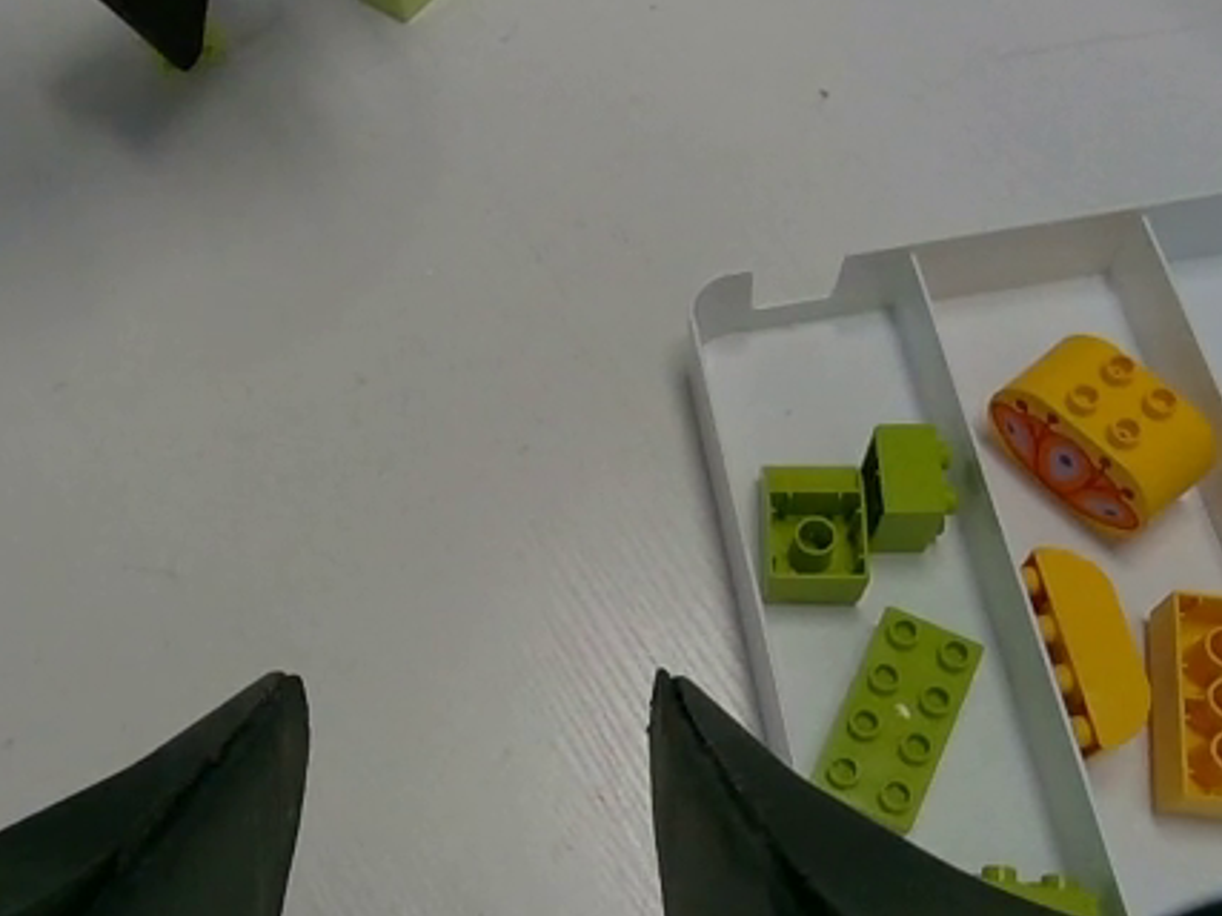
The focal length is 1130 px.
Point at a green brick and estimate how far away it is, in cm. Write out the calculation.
Pixel: (902, 705)
Opposite edges: (845, 696), (948, 741)
Span in pixels = sqrt((948 - 845)^2 + (741 - 696)^2) = 112 px
Real span ≈ 3.2 cm
Depth = focal length * real span / span in pixels = 1130 * 3.2 / 112 = 32.3 cm
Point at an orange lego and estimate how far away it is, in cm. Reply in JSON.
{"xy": [1220, 662], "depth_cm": 32.9}
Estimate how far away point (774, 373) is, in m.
0.41
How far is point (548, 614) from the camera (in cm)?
38.2
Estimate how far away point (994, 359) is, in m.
0.40
